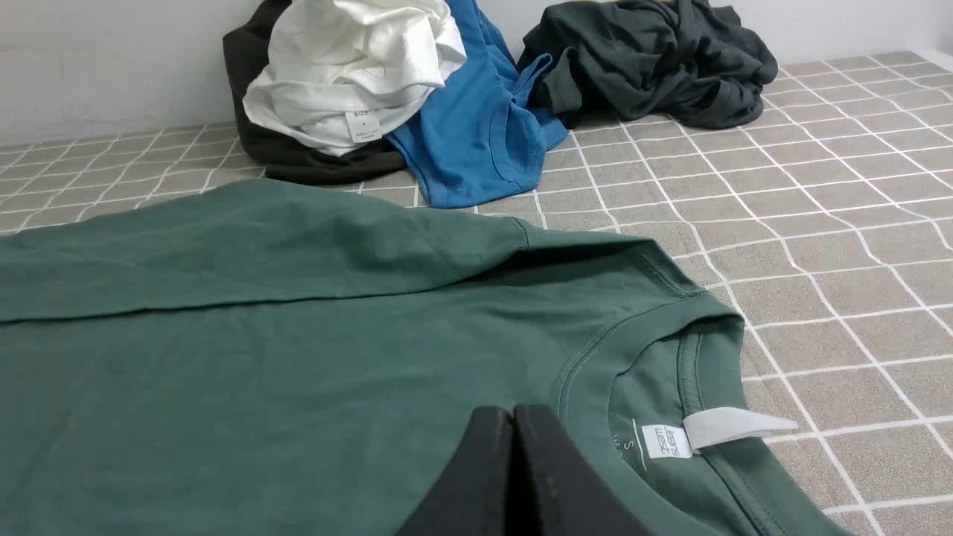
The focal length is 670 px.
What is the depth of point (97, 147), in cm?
77.0
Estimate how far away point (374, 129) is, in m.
0.593
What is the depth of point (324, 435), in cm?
34.6
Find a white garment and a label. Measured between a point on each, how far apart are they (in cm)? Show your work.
White garment: pixel (362, 54), depth ≈ 58.8 cm
Label: pixel (666, 440), depth ≈ 32.0 cm
Offset in the image plane ≈ 33.5 cm
Depth offset = 58.8 - 32.0 = 26.8 cm
Straight-line distance = √(offset in the image plane² + depth offset²) = √(33.5² + 26.8²) = 42.9 cm
